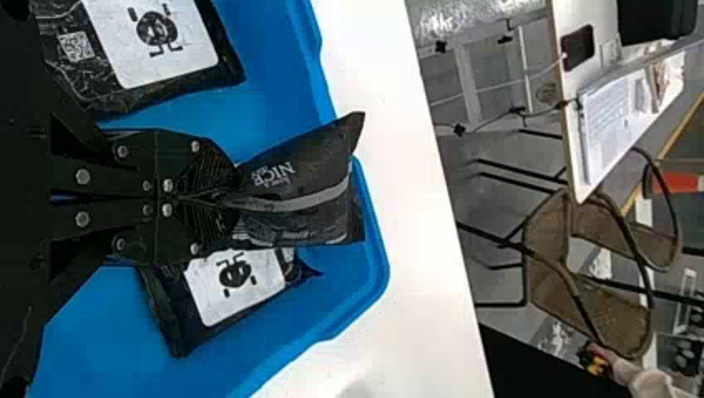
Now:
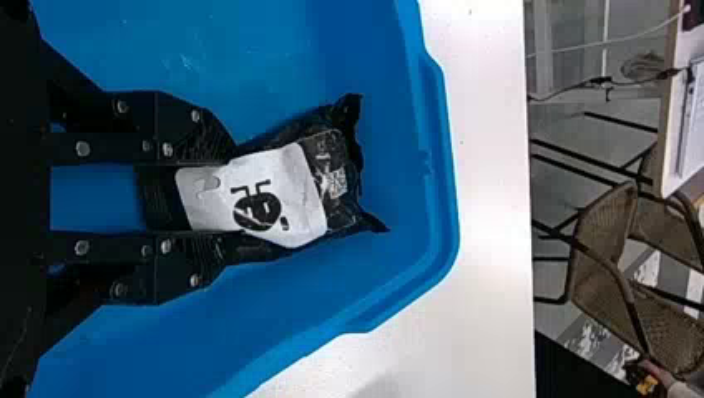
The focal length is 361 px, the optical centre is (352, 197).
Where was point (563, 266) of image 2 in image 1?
[518, 271]
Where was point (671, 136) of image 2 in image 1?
[575, 153]
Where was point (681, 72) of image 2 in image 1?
[571, 102]
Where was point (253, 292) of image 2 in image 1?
[249, 324]
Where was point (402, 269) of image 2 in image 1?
[353, 292]
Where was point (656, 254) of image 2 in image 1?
[605, 248]
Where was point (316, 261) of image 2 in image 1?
[292, 295]
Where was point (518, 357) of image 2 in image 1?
[469, 354]
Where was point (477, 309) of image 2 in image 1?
[426, 317]
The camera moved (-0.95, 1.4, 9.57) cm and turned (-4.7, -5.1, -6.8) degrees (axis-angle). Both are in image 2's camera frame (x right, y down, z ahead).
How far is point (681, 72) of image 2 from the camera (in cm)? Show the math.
Match in image 1: (571, 102)
Lens distortion: small
With the camera's turn undone = (571, 102) rotated by (4.7, 5.1, 6.8) degrees = (636, 94)
Shift in x = 636 − 681 = -45 px
Pixels from centre = 636 − 352 = 284 px
Depth = (focal length × move right − pixels from centre × move ahead) / shift = (361 × (-0.95) − 284 × 9.57) / (-45) = (-342.95 − 2717.88) / (-45) = -3060.83 / (-45) = 68.0 cm
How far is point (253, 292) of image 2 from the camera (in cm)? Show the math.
Match in image 1: (249, 324)
Lens distortion: small
With the camera's turn undone = (249, 324) rotated by (4.7, 5.1, 6.8) degrees = (273, 279)
Shift in x = 273 − 253 = 20 px
Pixels from centre = 273 − 352 = -79 px
Depth = (focal length × move right − pixels from centre × move ahead) / shift = (361 × (-0.95) − (-79) × 9.57) / 20 = (-342.95 − (-756.03)) / 20 = 413.08 / 20 = 20.7 cm
